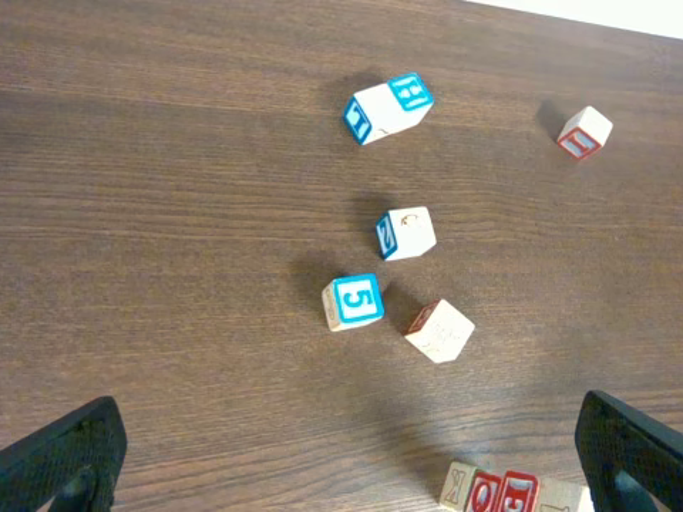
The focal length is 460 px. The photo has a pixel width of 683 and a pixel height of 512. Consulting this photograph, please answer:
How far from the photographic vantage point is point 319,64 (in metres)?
0.389

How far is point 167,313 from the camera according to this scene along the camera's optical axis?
11.71 inches

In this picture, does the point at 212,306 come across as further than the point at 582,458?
Yes

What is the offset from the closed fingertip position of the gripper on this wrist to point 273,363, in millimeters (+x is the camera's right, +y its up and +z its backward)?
(-46, -37, -210)

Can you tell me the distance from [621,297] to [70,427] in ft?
1.430

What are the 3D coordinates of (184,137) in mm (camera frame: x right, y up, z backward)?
(-114, 86, -337)

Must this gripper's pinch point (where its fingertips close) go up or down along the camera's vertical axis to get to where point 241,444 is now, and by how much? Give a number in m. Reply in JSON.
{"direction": "down", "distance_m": 0.082}

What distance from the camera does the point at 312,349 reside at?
31.5cm

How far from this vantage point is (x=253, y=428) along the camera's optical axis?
0.951 feet

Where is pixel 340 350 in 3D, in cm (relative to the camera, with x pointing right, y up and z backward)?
(0.0, -6.5, -32.0)

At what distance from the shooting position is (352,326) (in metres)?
0.322

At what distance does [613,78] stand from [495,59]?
0.149 meters

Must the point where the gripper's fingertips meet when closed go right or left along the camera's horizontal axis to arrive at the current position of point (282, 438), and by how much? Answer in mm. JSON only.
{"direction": "left", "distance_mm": 39}

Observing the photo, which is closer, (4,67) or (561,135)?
(4,67)

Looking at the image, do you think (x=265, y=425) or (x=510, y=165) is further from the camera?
(x=510, y=165)

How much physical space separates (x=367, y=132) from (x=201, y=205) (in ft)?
0.449

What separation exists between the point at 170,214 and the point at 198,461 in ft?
0.524

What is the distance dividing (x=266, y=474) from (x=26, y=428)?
5.40 inches

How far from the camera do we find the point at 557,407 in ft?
1.151

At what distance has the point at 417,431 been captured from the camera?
31.6 centimetres

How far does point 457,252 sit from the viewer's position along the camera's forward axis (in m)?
0.369

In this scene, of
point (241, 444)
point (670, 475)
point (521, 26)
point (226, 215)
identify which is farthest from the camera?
point (521, 26)

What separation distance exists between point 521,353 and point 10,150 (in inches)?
15.25

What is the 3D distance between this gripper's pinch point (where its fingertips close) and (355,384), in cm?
22.7

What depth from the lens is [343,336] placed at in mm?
323

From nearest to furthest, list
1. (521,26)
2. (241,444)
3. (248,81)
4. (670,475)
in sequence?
1. (670,475)
2. (241,444)
3. (248,81)
4. (521,26)

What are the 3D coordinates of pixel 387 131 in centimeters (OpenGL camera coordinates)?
(3.7, 10.0, -36.9)
